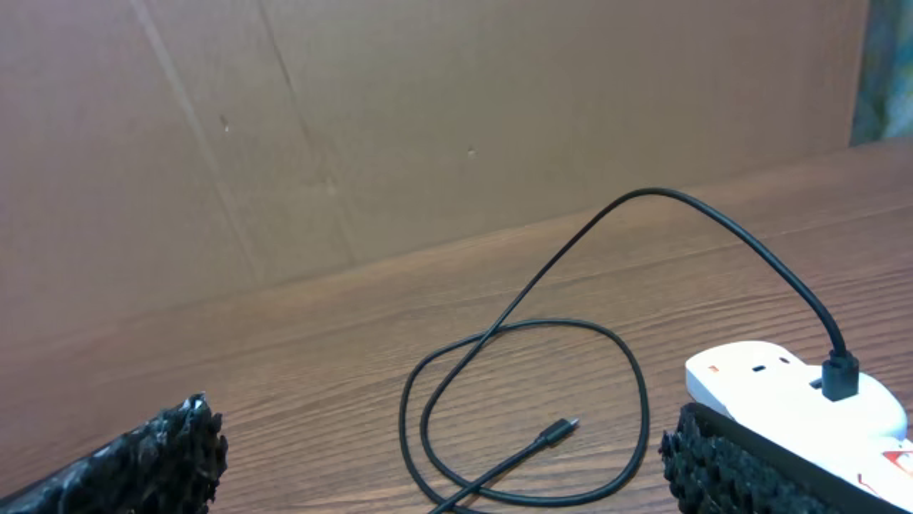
Operator: Which direction and how far sideways to align the fingertips with the black plug at (842, 366)?
a. 17.5 centimetres right
b. 17.5 centimetres left
Robot: a.
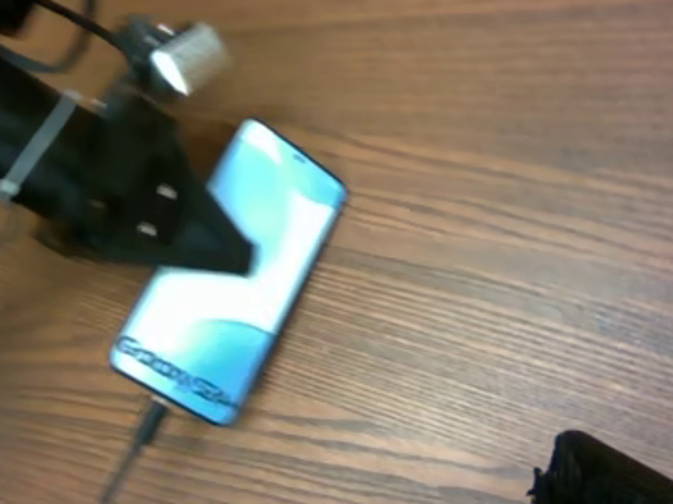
Operator: Which direction and how far sideways to align the fingertips with the phone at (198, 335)?
a. 3.1 centimetres right
b. 3.1 centimetres left
Robot: b.
